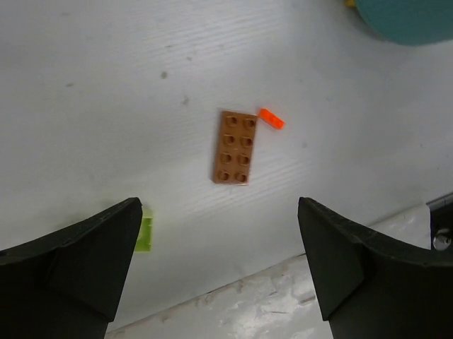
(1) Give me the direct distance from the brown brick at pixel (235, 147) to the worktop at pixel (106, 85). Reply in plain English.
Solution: roughly 11.4 cm
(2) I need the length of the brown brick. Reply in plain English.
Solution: Roughly 6.2 cm at its longest.
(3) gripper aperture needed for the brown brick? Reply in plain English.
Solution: The brown brick: about 3.2 cm.
